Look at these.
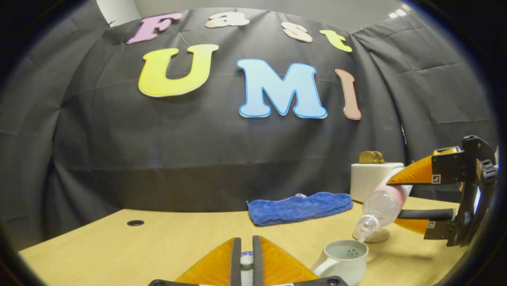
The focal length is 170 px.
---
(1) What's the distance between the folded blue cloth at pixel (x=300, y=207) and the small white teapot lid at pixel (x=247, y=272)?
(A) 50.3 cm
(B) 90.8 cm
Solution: (A)
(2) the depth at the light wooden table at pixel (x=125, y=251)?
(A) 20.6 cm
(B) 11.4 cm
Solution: (A)
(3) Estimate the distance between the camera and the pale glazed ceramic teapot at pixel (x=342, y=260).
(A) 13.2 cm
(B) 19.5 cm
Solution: (A)
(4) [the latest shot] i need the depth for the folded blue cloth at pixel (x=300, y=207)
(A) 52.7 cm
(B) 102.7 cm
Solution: (A)
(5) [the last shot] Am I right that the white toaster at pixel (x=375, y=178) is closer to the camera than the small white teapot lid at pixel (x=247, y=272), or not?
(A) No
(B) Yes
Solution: (A)
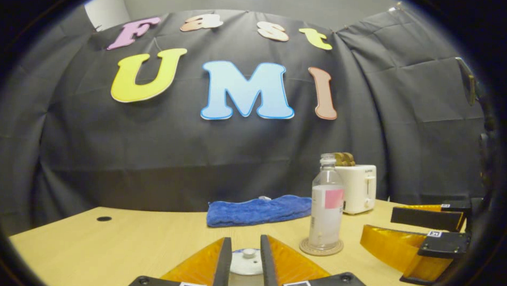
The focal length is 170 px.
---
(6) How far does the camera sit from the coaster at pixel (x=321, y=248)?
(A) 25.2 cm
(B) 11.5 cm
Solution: (A)
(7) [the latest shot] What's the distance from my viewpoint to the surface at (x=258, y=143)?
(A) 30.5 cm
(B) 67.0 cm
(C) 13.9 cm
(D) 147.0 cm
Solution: (B)
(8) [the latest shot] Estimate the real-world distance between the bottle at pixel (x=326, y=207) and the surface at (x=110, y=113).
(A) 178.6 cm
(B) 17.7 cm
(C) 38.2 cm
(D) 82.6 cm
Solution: (D)
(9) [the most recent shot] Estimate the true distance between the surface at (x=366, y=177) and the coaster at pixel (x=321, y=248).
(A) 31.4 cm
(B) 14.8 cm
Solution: (A)
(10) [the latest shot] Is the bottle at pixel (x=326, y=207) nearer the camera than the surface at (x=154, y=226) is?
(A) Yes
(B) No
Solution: (A)
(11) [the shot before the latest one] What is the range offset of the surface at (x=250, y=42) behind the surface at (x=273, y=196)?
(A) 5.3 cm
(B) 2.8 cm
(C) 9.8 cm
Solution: (C)
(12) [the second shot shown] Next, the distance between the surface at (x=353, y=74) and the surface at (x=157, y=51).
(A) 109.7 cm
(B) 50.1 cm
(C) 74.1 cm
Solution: (A)
